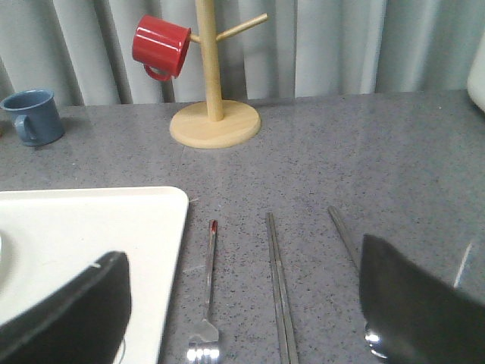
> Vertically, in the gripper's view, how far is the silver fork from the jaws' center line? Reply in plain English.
Just 0.171m down.
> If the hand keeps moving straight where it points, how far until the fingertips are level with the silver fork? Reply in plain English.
The silver fork is 0.137m ahead.
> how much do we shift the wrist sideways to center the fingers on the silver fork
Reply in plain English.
About 0.034m to the left, I think.
